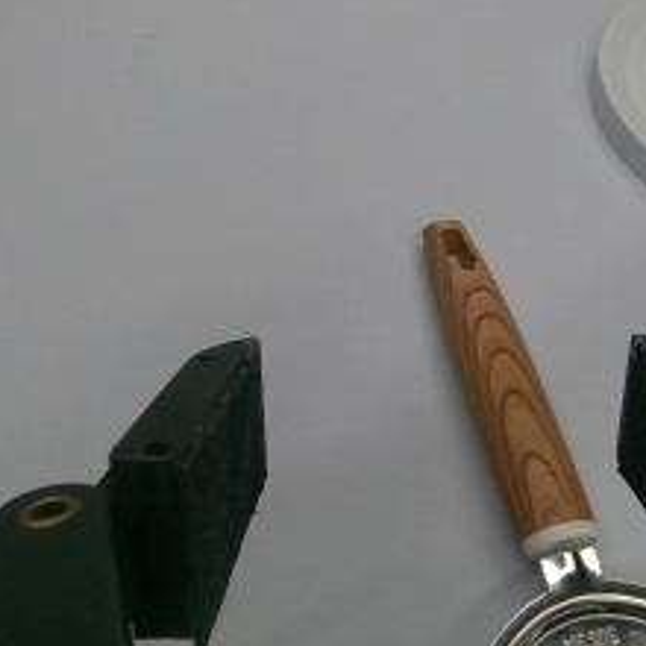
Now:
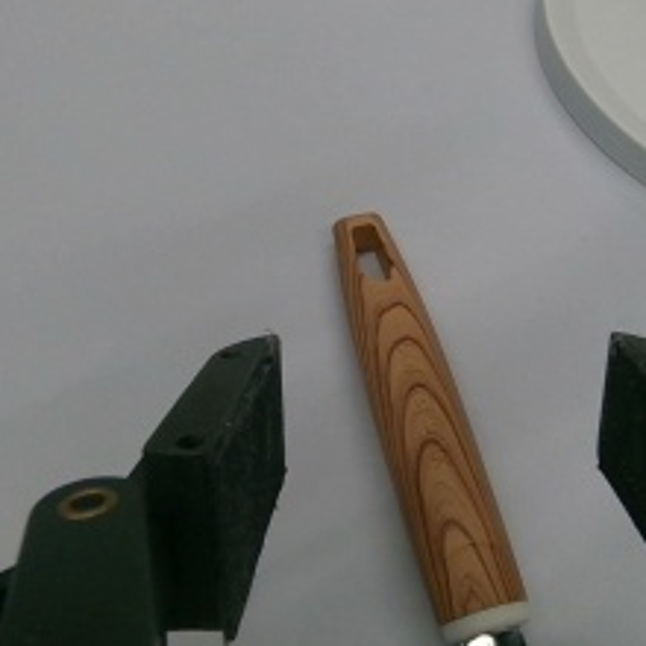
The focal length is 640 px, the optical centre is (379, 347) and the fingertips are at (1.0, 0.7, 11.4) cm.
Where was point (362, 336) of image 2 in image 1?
[450, 313]
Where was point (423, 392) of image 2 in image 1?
[504, 355]
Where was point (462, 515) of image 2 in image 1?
[541, 448]
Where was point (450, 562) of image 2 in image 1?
[532, 485]
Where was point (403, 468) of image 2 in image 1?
[489, 414]
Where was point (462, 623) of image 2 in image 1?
[542, 535]
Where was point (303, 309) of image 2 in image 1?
[393, 300]
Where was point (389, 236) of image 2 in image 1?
[471, 239]
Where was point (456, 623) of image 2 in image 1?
[537, 535]
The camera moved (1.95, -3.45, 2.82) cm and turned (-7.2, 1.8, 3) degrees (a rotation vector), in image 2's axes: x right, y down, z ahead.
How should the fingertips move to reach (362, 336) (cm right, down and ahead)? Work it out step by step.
In image 1: (450, 313)
Lens distortion: small
With the camera's turn undone = (450, 313) rotated by (7.2, -1.8, -3) degrees = (427, 228)
Disparity in y = 228 − 336 = -108 px
Pixels from centre = 228 − 347 = -119 px
Depth = (focal length × move down − pixels from centre × move ahead) / disparity = (640 × (-3.45) − (-119) × 2.82) / (-108) = (-2208 − (-335.58)) / (-108) = -1872.42 / (-108) = 17.3 cm
Right of the camera = (x − centre x) × depth / focal length = (362 − 379) × 17.3 / 640 = -0.5 cm
Down from the camera = (y − centre y) × depth / focal length = (336 − 347) × 17.3 / 640 = -0.3 cm
From the fingertips = (right, down, depth) − fingertips = (-0.5, -0.3, 17.3) − (1.0, 0.7, 11.4) = (-1.5, -1.0, 5.9) cm
If I closed now, would that point be between the fingertips? no
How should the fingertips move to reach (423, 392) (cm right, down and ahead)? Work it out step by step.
In image 1: (504, 355)
Lens distortion: small
With the camera's turn undone = (504, 355) rotated by (7.2, -1.8, -3) degrees = (482, 268)
Disparity in y = 268 − 392 = -124 px
Pixels from centre = 268 − 347 = -79 px
Depth = (focal length × move down − pixels from centre × move ahead) / disparity = (640 × (-3.45) − (-79) × 2.82) / (-124) = (-2208 − (-222.78)) / (-124) = -1985.22 / (-124) = 16.0 cm
Right of the camera = (x − centre x) × depth / focal length = (423 − 379) × 16.0 / 640 = 1.1 cm
Down from the camera = (y − centre y) × depth / focal length = (392 − 347) × 16.0 / 640 = 1.1 cm
From the fingertips = (right, down, depth) − fingertips = (1.1, 1.1, 16.0) − (1.0, 0.7, 11.4) = (0.1, 0.4, 4.6) cm
If I closed now, would that point be between the fingertips? no
